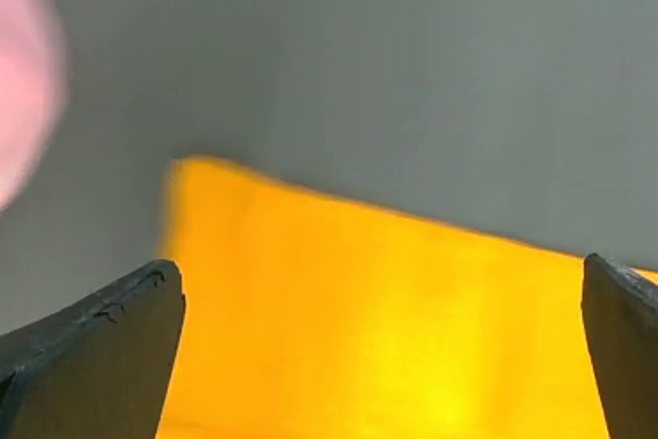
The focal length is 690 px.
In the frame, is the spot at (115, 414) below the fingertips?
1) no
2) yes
2
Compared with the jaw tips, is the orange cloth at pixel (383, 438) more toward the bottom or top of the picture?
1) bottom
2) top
1
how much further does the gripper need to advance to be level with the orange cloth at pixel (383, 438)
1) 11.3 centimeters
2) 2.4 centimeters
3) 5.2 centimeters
2
